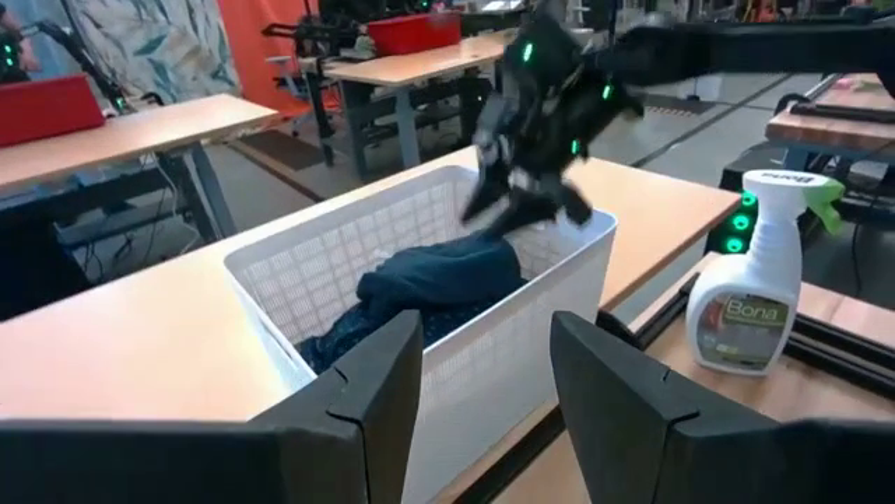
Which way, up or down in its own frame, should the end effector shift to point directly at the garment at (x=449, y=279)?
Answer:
down
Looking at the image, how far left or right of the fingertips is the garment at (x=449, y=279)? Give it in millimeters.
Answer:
13 millimeters to the left
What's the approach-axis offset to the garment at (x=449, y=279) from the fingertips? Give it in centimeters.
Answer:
37.9 centimeters
